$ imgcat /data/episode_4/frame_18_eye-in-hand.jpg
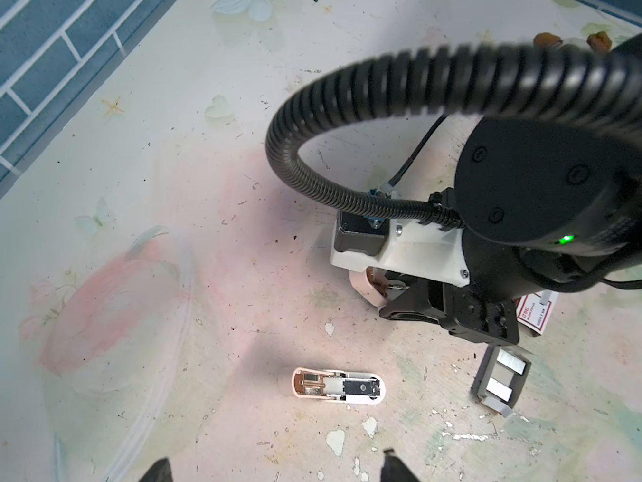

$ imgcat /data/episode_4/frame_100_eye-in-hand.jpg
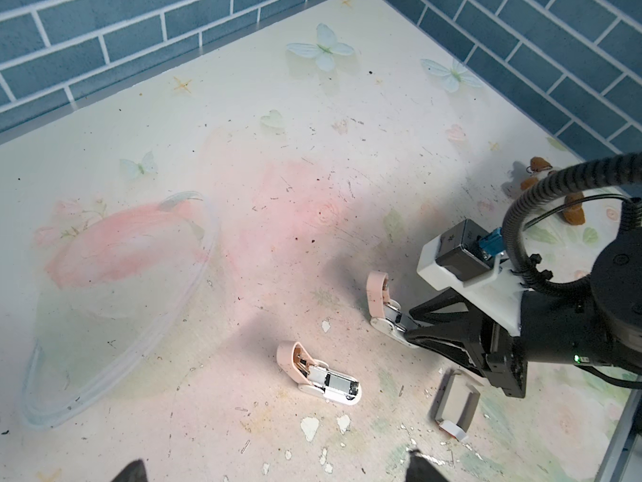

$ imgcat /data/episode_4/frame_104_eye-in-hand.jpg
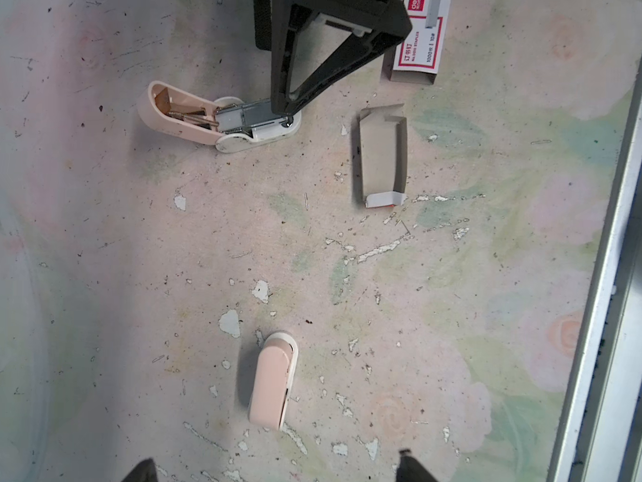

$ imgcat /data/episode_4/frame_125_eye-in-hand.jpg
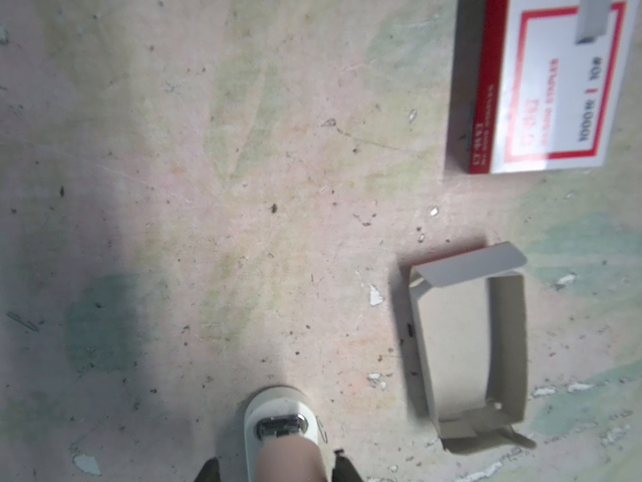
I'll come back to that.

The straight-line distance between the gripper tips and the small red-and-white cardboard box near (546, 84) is 121 millimeters.
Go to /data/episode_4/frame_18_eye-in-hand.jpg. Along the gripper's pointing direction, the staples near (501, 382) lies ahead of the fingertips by 174 millimeters.
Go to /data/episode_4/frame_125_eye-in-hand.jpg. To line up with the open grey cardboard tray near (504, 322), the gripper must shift right.
